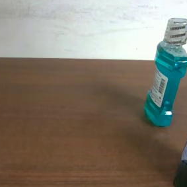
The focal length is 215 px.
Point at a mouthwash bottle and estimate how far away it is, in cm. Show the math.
Pixel: (166, 77)
Edges: (157, 125), (180, 17)
Size in pixels = √((180 − 157)² + (125 − 17)²) = 110 px
Physical size ≈ 17.7 cm
Depth = focal length × physical size ÷ size in pixels = 215 × 17.7 ÷ 110 = 34.6 cm
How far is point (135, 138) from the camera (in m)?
0.355
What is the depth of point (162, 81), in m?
0.341
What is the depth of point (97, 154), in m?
0.327
